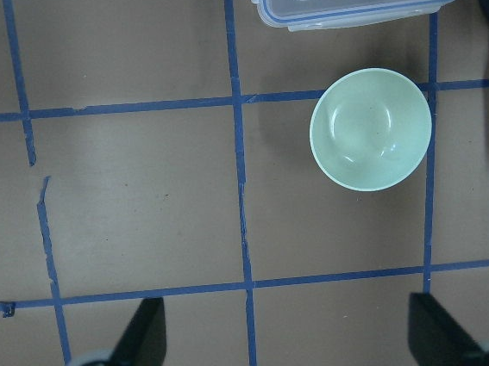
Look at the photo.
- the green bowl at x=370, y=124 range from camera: 19 inches
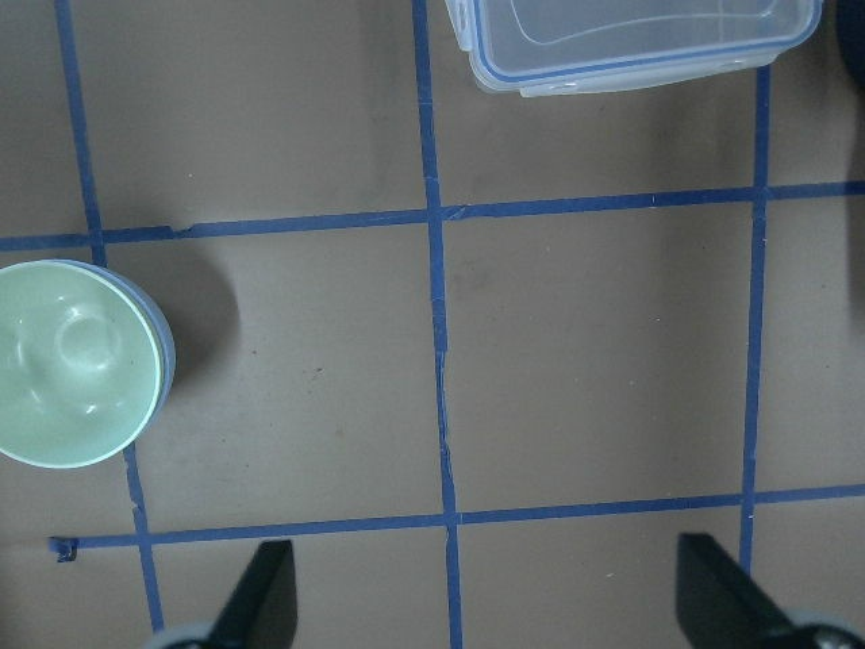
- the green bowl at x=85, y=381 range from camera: 18 inches
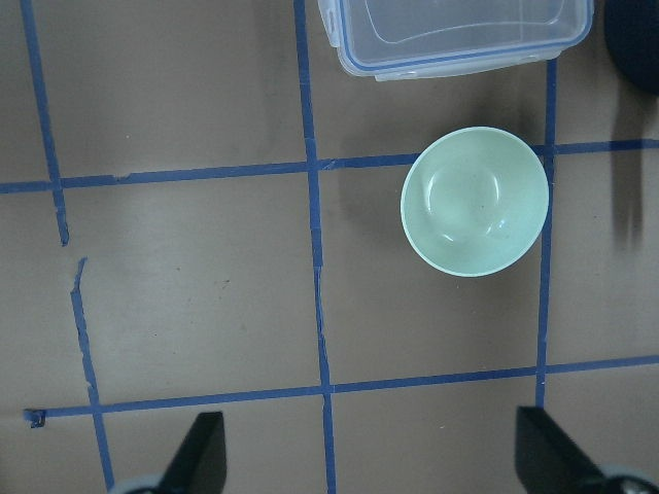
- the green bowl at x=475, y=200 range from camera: 19 inches
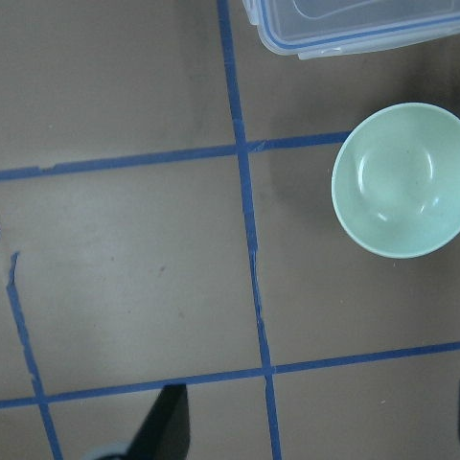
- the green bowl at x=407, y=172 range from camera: 17 inches
